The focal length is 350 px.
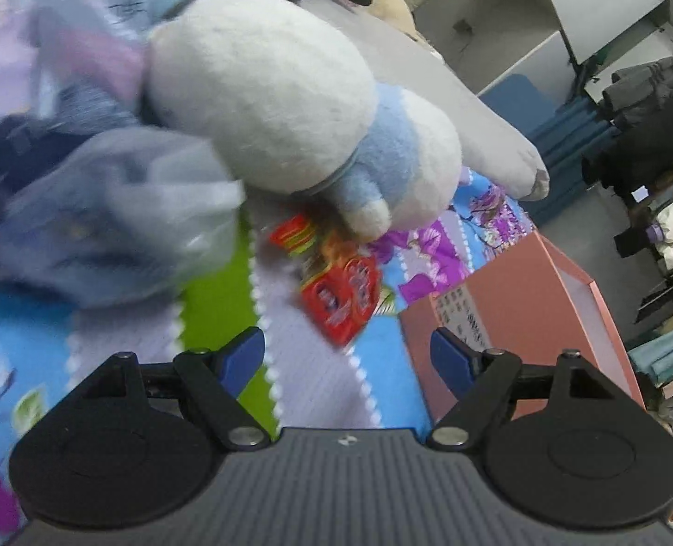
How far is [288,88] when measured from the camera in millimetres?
135

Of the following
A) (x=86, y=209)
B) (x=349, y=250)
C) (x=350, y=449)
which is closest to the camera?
(x=350, y=449)

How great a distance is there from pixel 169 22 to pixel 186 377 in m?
0.162

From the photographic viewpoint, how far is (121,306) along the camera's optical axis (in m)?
0.124

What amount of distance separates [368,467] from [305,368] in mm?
127

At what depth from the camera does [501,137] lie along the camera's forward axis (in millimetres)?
751

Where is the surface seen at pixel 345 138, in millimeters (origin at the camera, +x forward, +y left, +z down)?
(172, -4, -70)

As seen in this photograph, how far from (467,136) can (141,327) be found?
0.527 m

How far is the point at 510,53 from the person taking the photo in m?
1.469

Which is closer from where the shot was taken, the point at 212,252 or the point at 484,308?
the point at 212,252

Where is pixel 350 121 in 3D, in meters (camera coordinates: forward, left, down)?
(0.169, -0.007, -0.078)

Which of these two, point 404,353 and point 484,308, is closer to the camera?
point 484,308

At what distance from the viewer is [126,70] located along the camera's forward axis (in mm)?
125

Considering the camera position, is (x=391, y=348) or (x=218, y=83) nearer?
(x=218, y=83)

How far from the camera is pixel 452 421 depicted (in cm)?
6.6

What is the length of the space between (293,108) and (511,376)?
133 millimetres

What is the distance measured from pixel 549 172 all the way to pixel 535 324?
7.795 ft

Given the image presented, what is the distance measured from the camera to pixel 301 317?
7.60 inches

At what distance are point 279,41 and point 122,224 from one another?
0.105m

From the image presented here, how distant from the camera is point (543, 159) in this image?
2.053 m

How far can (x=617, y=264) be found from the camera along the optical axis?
5.743 ft

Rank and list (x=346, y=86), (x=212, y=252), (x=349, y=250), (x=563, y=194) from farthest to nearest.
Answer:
(x=563, y=194)
(x=349, y=250)
(x=346, y=86)
(x=212, y=252)

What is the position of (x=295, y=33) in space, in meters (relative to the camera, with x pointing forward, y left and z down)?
(0.136, 0.020, -0.112)
